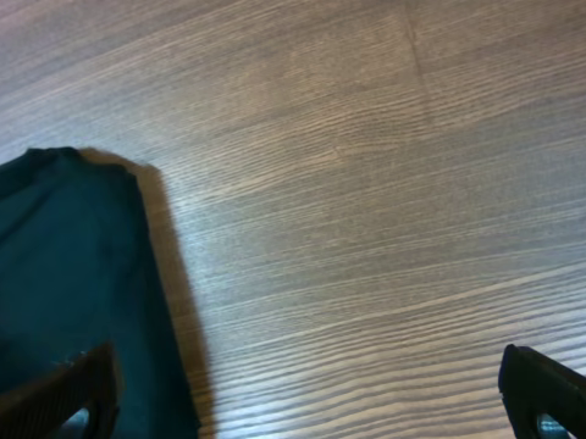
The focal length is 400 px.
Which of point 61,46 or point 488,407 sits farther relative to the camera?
point 61,46

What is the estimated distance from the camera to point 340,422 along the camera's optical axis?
0.312 metres

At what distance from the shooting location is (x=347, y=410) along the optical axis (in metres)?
0.311

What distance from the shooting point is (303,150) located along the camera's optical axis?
312 millimetres

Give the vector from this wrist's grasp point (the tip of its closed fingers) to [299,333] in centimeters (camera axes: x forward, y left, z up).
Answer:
(22.3, 0.0, -5.7)

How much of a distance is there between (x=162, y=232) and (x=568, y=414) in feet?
1.035

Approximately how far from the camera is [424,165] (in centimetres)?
29.3

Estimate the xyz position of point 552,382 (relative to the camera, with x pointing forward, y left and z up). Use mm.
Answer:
(72, -50, -31)

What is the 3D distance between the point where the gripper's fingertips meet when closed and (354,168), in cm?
22.6

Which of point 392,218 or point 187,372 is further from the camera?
point 187,372

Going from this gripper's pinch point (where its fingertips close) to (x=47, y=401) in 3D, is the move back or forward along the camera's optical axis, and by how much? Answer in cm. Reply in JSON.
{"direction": "back", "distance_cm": 2.3}

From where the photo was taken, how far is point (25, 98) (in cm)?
36.4

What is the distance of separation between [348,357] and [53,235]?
9.88 inches

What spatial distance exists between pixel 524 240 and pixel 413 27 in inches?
7.07

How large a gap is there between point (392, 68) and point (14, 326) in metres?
0.364

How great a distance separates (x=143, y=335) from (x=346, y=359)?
156 mm

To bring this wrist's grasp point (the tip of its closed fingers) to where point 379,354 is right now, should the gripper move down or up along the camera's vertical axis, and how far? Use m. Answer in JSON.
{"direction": "down", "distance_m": 0.070}

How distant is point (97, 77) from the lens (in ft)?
1.144

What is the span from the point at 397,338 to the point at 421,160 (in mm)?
138

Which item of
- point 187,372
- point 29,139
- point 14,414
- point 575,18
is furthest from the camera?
point 29,139

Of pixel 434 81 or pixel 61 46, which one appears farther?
pixel 61 46

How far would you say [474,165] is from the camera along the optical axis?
285 millimetres

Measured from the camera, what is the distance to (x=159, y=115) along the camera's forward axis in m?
0.337

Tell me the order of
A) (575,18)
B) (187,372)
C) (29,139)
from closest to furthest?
(575,18) < (187,372) < (29,139)

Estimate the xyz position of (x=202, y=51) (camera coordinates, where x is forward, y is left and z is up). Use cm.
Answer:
(32.8, 7.4, 13.7)

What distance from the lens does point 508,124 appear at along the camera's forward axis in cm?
27.9

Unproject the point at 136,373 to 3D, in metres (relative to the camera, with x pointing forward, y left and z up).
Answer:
(0.304, 0.117, -0.116)
